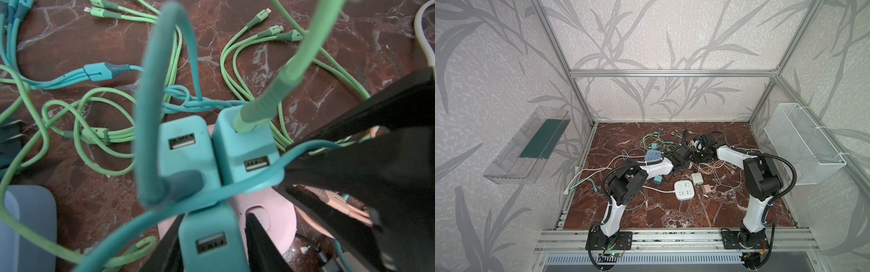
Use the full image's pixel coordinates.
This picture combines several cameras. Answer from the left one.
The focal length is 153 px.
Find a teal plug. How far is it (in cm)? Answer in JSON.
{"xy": [206, 226], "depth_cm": 6.4}
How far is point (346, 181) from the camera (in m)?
0.05
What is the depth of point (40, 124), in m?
0.12
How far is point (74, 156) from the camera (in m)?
0.14
